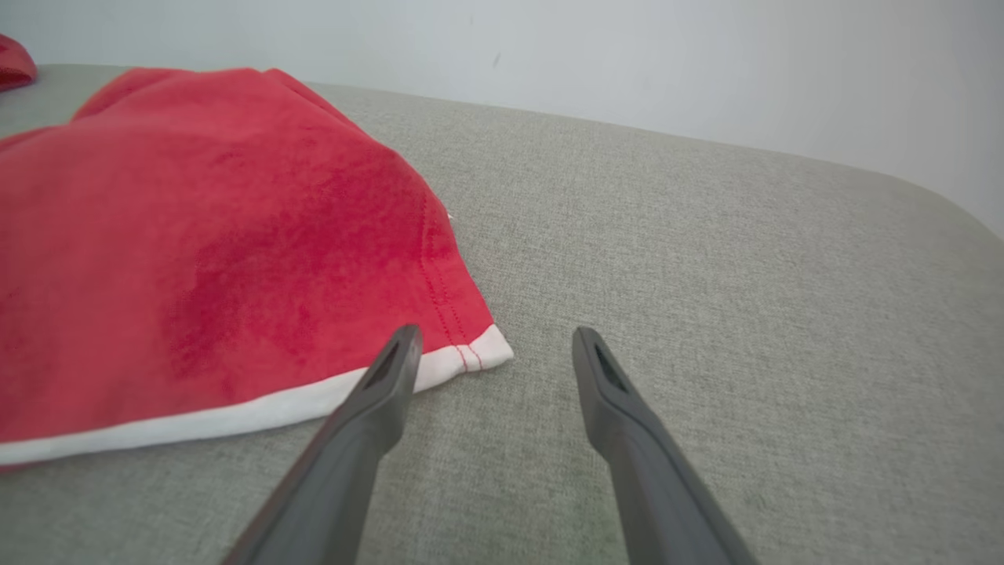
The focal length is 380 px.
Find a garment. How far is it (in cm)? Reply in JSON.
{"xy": [197, 260], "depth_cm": 10.5}
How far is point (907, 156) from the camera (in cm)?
44.0
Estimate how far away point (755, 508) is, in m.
0.114
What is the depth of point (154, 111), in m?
0.113
